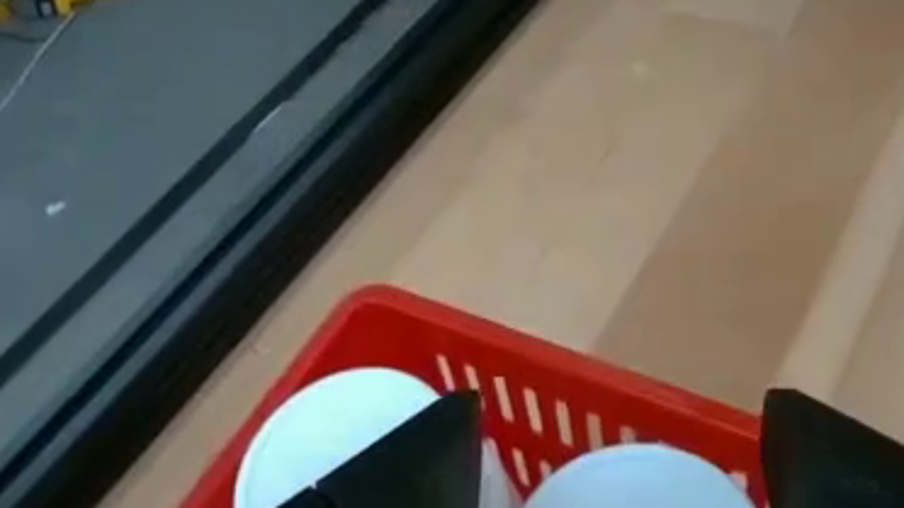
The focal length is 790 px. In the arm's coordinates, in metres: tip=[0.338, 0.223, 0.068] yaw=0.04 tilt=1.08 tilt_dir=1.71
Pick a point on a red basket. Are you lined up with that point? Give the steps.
Red basket: at (569, 407)
Spot straight below the gripper: (624, 435)
Offset right in the image ≈ -0.011 m
Offset up in the image ≈ 0.020 m
Image right, in the arm's axes = (cos(yaw), sin(yaw)) = (cos(0.04), sin(0.04)) = (0.999, 0.040)
Image up, in the arm's axes = (-sin(yaw), cos(yaw)) = (-0.040, 0.999)
Move = offset right · image right + offset up · image up = -0.011 · (0.999, 0.040) + 0.020 · (-0.040, 0.999) = (-0.012, 0.020) m
Goal = tip + move = (0.338, 0.223) + (-0.012, 0.020) = (0.326, 0.243) m
Length of the move = √((-0.012)² + 0.020²) = 0.023 m
Lined up (within 0.02 m)? 0.023 ≥ 0.02, so no
